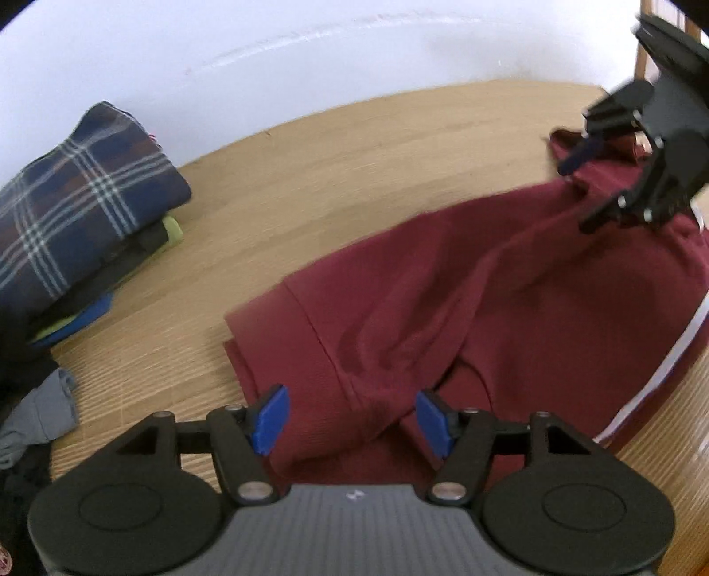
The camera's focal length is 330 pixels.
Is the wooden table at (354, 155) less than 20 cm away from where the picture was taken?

no

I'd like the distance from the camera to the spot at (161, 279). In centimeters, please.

I'd say 33.8 cm.

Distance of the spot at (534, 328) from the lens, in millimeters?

About 208 mm.

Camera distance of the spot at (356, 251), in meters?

That's 0.255 m.

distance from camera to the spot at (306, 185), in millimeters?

Maybe 384 mm.

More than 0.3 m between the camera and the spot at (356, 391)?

no

